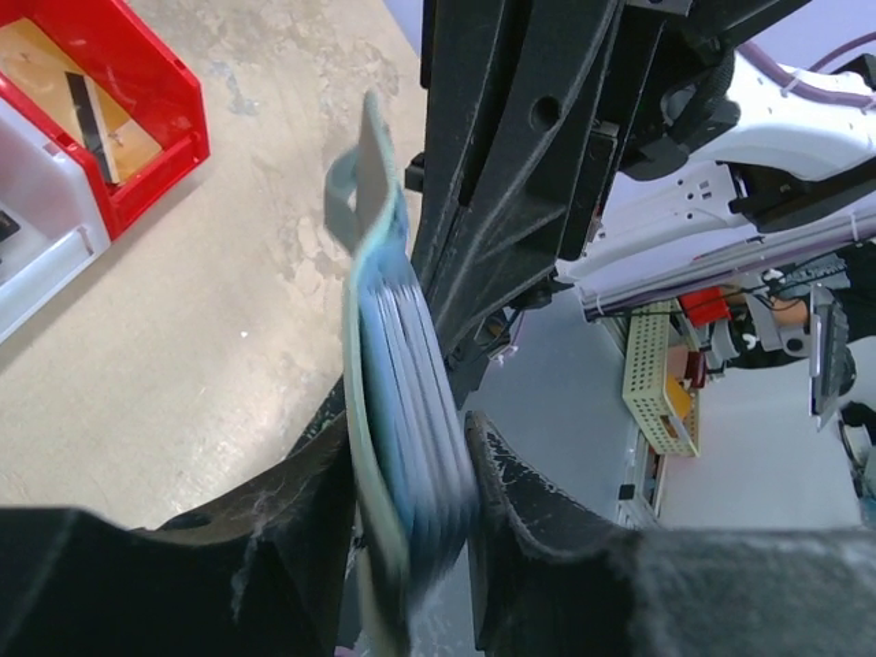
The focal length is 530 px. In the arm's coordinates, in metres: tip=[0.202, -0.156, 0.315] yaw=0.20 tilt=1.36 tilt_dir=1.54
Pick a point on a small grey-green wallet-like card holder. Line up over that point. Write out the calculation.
Small grey-green wallet-like card holder: pixel (412, 464)
Where the gripper would land: (82, 507)
Error right in the picture ≈ -0.023 m (as if seen from straight overhead; perspective puts the point's pixel right of the landing spot)
Error up in the picture ≈ -0.017 m (as if seen from straight overhead; perspective puts the point's pixel above the landing spot)
Picture right, in the arm's axes = (cos(yaw), sin(yaw)) = (cos(0.20), sin(0.20)) = (0.980, 0.199)
Picture up, in the arm's axes = (-sin(yaw), cos(yaw)) = (-0.199, 0.980)
Move = error right × picture right + error up × picture up = -0.023 × (0.980, 0.199) + (-0.017) × (-0.199, 0.980) = (-0.019, -0.021) m
New position = tip + move = (0.202, -0.156) + (-0.019, -0.021) = (0.183, -0.177) m
Length of the move = √((-0.019)² + (-0.021)²) = 0.028 m
Lined up before moving (within 0.02 m)? 0.028 ≥ 0.02, so no
